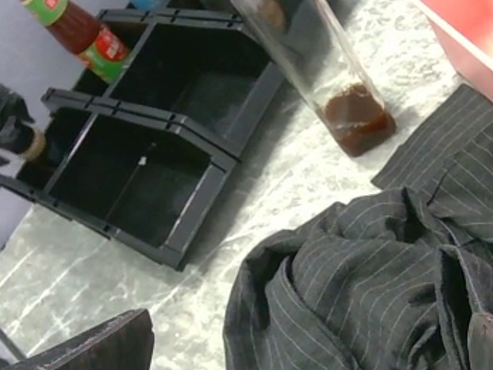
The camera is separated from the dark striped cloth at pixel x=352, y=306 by 0.398m.
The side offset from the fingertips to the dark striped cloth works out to 0.022m to the right.
